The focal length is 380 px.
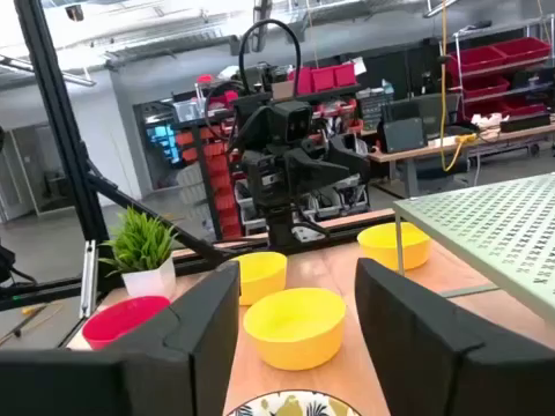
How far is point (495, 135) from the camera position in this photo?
229.0 cm

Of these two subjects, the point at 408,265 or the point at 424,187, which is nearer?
the point at 408,265

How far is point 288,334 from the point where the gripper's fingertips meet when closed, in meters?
0.37

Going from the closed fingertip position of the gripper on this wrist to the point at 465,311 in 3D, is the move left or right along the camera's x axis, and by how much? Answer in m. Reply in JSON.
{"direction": "right", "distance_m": 0.032}

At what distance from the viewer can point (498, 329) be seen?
0.222ft

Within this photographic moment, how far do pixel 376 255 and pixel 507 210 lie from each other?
9.45 inches

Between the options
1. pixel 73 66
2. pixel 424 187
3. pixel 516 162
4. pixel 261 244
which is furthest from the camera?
pixel 73 66

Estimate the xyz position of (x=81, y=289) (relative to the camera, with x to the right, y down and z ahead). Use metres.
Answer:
(-0.356, 0.148, 0.660)

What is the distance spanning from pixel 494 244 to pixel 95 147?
524.4 cm

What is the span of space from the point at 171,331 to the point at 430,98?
2685 millimetres

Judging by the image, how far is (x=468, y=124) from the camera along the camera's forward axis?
250.8 centimetres

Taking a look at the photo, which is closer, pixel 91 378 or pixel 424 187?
pixel 91 378

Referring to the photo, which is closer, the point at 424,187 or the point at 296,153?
the point at 296,153

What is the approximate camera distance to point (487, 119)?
8.436ft

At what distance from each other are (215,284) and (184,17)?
4761 mm

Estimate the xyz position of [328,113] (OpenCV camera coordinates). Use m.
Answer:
(0.296, -0.551, 2.213)

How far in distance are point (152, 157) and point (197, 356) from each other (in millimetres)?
5319

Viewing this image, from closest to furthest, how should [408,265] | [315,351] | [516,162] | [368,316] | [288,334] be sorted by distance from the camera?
[368,316], [315,351], [288,334], [408,265], [516,162]

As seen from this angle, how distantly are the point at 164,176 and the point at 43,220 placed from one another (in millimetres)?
1823

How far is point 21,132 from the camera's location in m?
4.66

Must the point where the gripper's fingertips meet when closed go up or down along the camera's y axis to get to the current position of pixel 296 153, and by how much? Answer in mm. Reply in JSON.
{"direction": "up", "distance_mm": 88}

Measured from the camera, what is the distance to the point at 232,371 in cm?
41.8

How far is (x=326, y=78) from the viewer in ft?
7.26

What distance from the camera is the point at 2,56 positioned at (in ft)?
12.44

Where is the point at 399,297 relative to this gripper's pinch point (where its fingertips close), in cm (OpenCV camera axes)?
(2.1, 0.0, -2.8)

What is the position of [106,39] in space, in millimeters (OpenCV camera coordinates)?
(-2032, -2001, 4342)

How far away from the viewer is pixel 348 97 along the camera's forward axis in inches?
89.08
